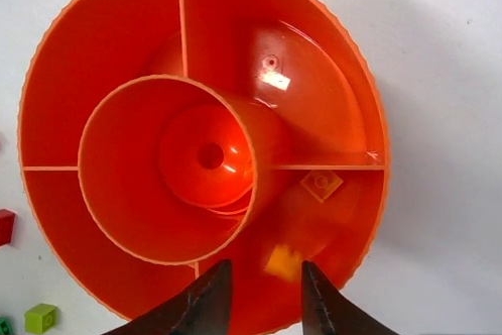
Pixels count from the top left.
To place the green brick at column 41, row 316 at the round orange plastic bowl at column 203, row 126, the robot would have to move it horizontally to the right in the image.
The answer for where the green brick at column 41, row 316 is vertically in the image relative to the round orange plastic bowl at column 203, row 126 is down.
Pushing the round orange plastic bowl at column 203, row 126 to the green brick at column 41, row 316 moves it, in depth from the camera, farther
